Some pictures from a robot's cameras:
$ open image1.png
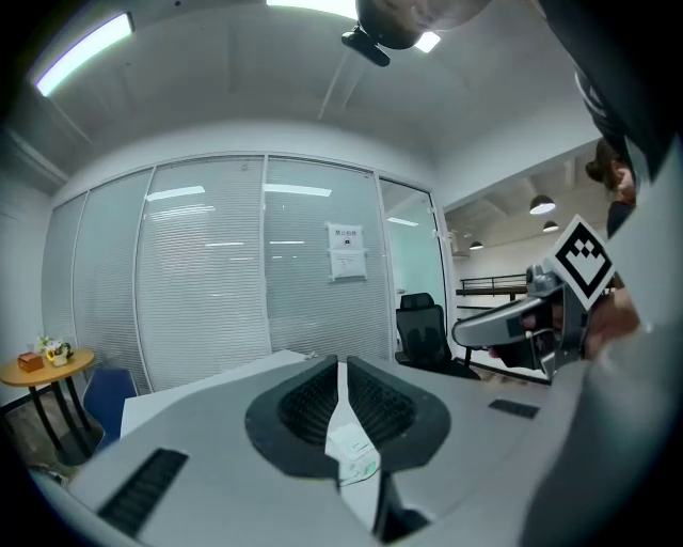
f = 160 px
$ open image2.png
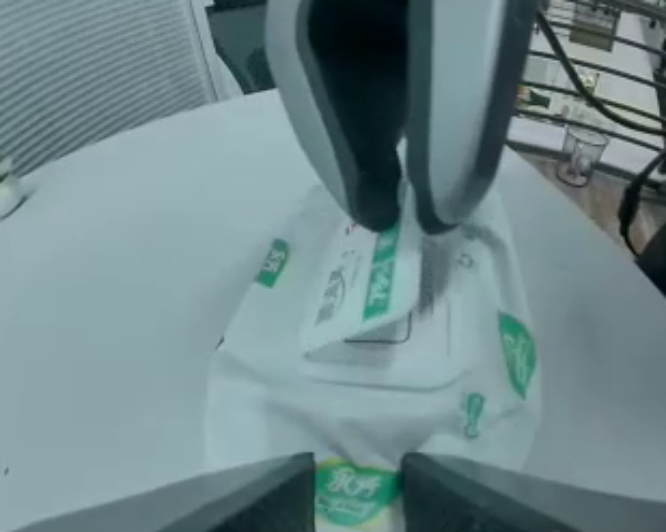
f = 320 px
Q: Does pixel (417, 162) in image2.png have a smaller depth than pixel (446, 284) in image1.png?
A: Yep
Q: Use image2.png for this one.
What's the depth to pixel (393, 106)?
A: 12 centimetres
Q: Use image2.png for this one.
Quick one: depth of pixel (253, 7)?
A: 103 centimetres
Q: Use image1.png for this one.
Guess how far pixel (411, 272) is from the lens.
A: 166 centimetres
